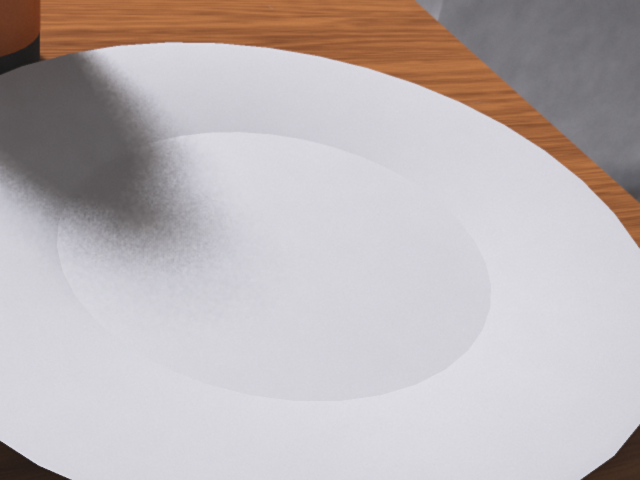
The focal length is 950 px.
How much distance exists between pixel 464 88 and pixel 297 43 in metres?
0.08

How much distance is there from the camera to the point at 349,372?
0.25 m

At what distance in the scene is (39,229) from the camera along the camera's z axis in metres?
0.28

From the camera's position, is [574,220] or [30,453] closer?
[30,453]

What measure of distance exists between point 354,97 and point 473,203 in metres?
0.07

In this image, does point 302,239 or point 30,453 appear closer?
point 30,453

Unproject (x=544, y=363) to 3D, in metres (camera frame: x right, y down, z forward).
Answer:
(0.061, 0.034, 0.260)

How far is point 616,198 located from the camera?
0.36 meters

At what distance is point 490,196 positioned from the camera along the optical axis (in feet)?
1.08

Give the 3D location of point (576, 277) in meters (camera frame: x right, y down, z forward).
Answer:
(0.080, 0.012, 0.295)

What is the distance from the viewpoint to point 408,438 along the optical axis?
0.748ft

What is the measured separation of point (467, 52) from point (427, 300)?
205 mm

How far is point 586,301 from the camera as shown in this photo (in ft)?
0.94

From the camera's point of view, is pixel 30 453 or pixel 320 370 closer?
pixel 30 453

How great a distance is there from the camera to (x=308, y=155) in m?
0.34

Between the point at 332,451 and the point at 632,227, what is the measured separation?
18.0 centimetres

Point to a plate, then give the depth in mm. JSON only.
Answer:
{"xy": [298, 278], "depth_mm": 281}

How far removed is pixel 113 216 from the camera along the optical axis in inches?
11.39
